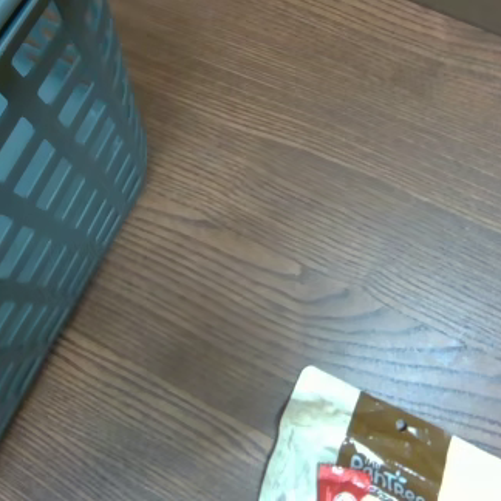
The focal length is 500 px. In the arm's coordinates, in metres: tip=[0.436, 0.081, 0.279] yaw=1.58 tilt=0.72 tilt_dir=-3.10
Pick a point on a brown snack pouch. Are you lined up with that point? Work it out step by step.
Brown snack pouch: pixel (344, 430)
Where the gripper would land if lowered vertically: (253, 371)
Offset right in the picture ≈ 0.063 m
Offset up in the picture ≈ -0.039 m
Picture right, in the arm's axes = (cos(yaw), sin(yaw)) = (cos(1.58), sin(1.58)) = (-0.009, 1.000)
Picture up, in the arm's axes = (-sin(yaw), cos(yaw)) = (-1.000, -0.009)
Move = offset right × picture right + offset up × picture up = 0.063 × (-0.009, 1.000) + (-0.039) × (-1.000, -0.009) = (0.038, 0.063) m
New position = tip + move = (0.436, 0.081) + (0.038, 0.063) = (0.474, 0.144) m
Distance to move = √(0.038² + 0.063²) = 0.074 m
Lined up (within 0.02 m)? 0.074 ≥ 0.02, so no
